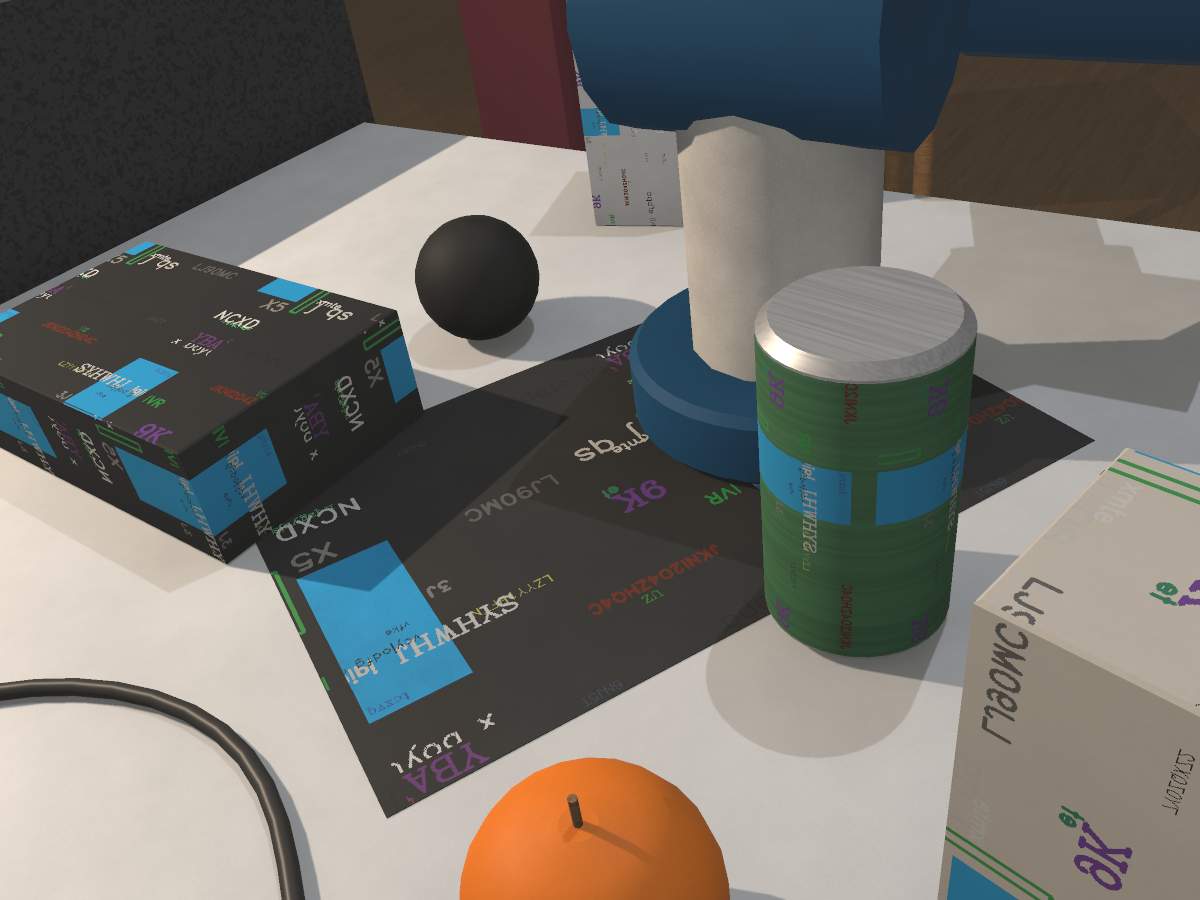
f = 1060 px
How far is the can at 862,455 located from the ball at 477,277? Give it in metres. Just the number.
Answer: 0.280
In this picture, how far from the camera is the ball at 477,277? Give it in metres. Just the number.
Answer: 0.538
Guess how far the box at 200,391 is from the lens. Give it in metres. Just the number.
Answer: 0.454
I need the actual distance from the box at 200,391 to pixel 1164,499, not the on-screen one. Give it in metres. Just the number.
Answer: 0.383
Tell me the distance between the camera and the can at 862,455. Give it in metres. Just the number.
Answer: 0.312
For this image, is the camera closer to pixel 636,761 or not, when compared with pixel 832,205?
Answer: Yes.
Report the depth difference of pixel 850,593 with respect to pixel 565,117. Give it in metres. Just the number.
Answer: -1.886
